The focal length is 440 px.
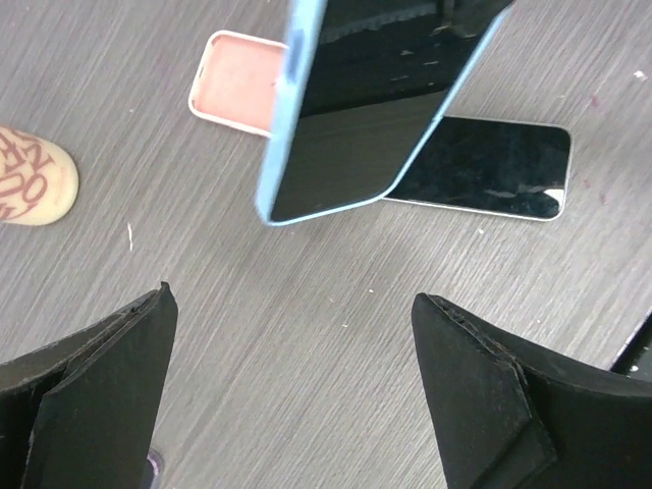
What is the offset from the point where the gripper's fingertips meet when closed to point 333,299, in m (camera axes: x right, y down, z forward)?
(0.016, 0.025, 0.206)

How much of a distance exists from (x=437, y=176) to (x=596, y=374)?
0.892 feet

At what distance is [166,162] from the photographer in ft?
1.245

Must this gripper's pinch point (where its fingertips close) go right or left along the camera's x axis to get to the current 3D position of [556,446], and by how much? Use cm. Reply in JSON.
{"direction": "right", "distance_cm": 4.6}

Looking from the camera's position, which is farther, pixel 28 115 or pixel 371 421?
pixel 28 115

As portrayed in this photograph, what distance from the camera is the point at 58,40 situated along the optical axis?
40.0 centimetres

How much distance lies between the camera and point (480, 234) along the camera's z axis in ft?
1.119

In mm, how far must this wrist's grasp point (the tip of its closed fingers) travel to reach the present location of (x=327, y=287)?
207

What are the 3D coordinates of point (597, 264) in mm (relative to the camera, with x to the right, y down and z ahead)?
(198, 15, 329)

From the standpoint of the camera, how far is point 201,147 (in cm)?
37.6

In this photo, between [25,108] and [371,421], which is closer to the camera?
[371,421]

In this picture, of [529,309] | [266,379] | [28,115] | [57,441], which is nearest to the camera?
[57,441]

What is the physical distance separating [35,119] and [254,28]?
0.225 metres

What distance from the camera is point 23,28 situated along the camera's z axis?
0.405 meters

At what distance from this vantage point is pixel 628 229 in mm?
327

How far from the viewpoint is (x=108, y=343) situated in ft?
0.306

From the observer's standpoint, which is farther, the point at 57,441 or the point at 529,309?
the point at 529,309

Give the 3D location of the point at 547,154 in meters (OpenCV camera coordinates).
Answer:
(0.161, -0.066, 0.327)

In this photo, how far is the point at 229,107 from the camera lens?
370mm

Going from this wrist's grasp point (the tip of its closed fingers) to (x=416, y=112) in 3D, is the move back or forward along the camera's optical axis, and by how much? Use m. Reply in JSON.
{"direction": "forward", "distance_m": 0.028}

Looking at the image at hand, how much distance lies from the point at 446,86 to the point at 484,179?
180mm

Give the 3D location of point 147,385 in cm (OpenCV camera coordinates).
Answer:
(-4.9, 3.8, 11.7)

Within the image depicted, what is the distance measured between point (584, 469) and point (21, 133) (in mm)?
416

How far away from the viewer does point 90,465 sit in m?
0.085

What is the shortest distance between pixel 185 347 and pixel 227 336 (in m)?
0.039

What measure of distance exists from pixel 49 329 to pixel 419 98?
1.270 feet

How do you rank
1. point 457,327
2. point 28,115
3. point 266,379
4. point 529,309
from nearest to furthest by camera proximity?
point 457,327, point 529,309, point 266,379, point 28,115
